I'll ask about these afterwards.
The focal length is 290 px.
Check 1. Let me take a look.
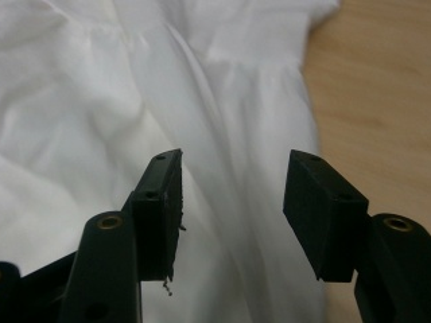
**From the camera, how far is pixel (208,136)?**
Approx. 17.0 cm.

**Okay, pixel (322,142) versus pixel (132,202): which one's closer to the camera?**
Pixel (132,202).

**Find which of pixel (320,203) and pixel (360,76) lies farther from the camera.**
Pixel (360,76).

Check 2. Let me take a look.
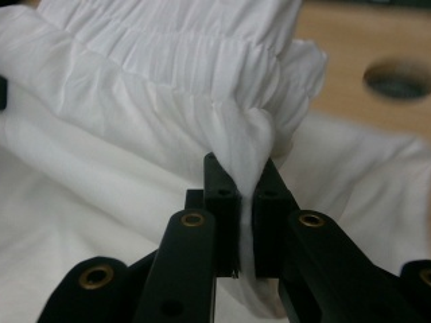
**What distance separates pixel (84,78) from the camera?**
Approx. 13.7 cm.

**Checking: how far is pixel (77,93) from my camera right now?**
Approx. 13.6 cm.

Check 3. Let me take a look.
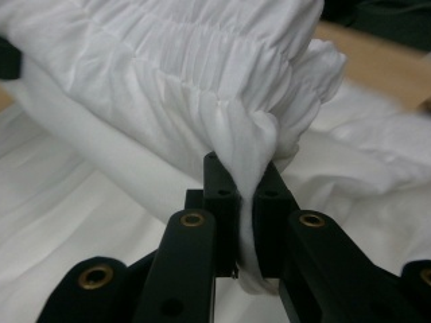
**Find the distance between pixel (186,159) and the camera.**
Approx. 11.9 cm.

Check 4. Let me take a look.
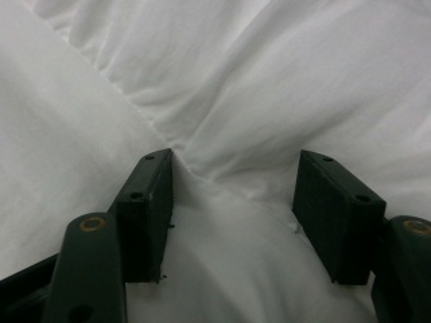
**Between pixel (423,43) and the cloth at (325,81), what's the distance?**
Approx. 4.0 cm.

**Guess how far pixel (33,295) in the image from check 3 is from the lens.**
Approx. 20.3 cm.

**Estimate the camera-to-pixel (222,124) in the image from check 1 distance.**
Approx. 17.9 cm.

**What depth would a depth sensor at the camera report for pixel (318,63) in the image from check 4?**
Approx. 11.9 cm.

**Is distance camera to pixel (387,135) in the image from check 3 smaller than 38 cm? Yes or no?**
Yes.

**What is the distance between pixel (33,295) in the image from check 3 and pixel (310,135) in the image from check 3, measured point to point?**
Approx. 26.2 cm.

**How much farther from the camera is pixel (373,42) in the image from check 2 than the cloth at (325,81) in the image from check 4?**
14.4 cm.

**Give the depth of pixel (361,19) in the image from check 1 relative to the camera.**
Approx. 23.8 cm.

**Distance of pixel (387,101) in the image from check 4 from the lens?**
Approx. 11.1 cm.

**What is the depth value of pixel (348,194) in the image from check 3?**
Approx. 23.5 cm.

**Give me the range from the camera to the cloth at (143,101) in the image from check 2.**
Approx. 12.0 cm.

